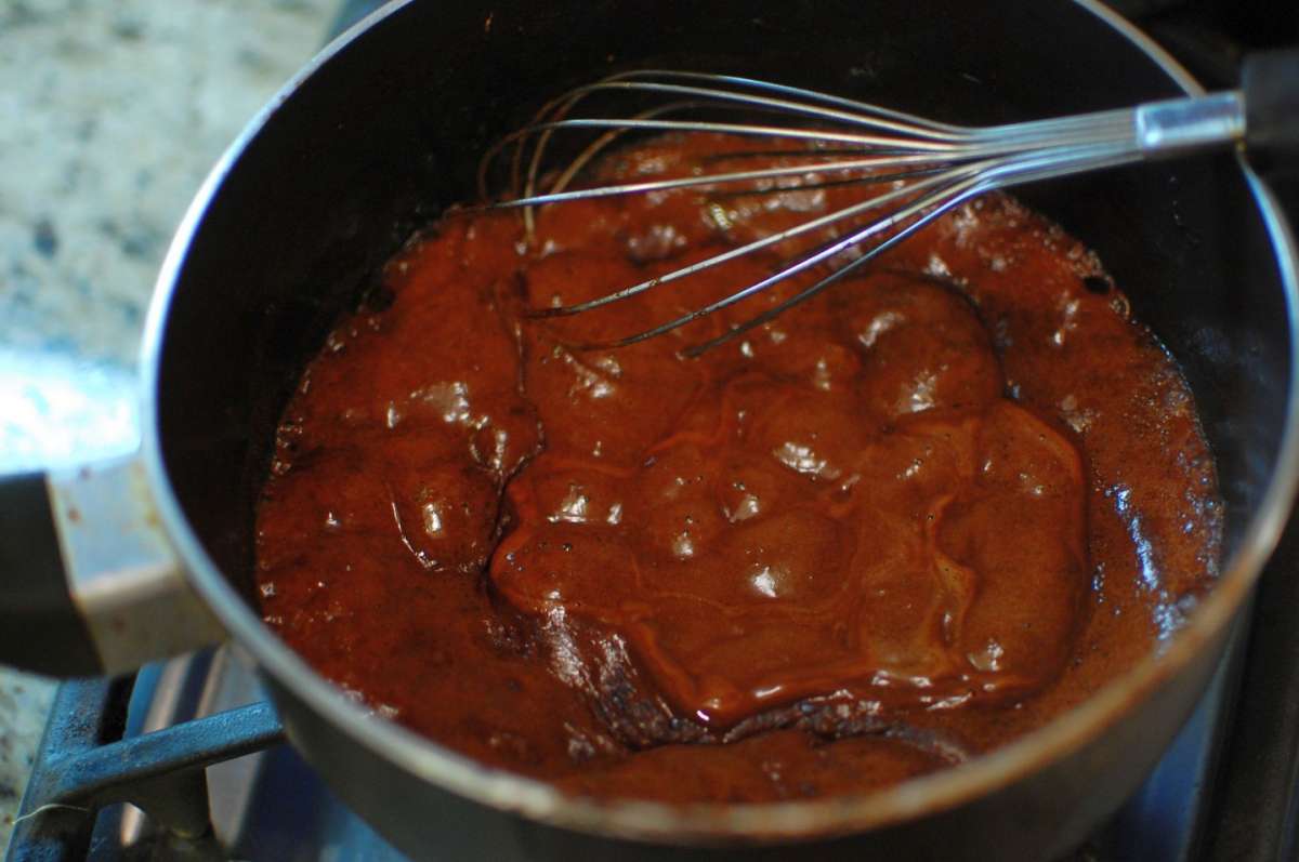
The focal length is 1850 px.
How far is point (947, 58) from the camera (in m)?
0.337
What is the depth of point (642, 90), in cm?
35.5
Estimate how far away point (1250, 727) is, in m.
0.294
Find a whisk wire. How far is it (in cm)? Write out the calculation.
Position in the image: (868, 160)
Edge pixels: (485, 193), (1238, 134)
Size in the image = sqrt((1238 - 485)^2 + (193 - 134)^2) = 755 px
Real size ≈ 12.5 cm
Distance = focal length * real size / size in the image = 1850 * 12.5 / 755 = 30.6 cm
